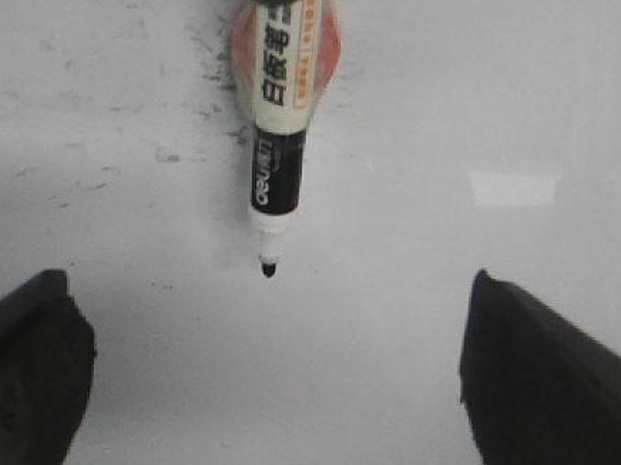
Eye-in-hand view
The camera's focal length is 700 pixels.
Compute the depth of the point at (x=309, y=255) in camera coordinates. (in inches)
That's 9.7 inches.
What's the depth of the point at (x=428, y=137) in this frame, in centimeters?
21.4 centimeters or so.
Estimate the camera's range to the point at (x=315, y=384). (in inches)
Roughly 11.6 inches.
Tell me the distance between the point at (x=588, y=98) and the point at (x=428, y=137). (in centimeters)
I'd say 4.8 centimeters.
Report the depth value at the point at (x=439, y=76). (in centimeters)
Roughly 20.1 centimeters.
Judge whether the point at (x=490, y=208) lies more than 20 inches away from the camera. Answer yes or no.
No.
